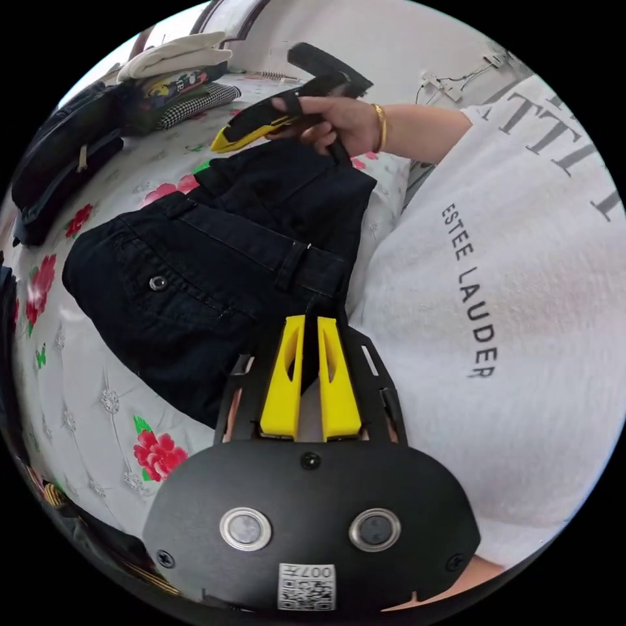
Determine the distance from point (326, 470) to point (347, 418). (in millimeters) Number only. 24
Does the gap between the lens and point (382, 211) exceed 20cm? yes
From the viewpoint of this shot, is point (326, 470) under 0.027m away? no
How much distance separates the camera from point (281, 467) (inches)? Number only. 1.7
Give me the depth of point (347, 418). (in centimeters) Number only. 6.4
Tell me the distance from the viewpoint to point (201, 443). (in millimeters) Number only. 154
